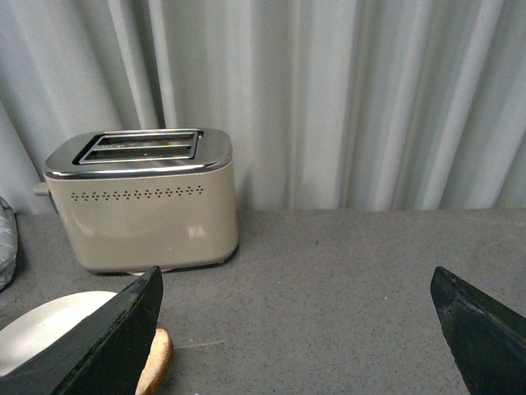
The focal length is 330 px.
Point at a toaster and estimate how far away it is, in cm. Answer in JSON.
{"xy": [143, 199], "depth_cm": 43.1}
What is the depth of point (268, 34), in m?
0.529
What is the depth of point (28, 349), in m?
0.384
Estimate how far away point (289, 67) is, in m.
0.579
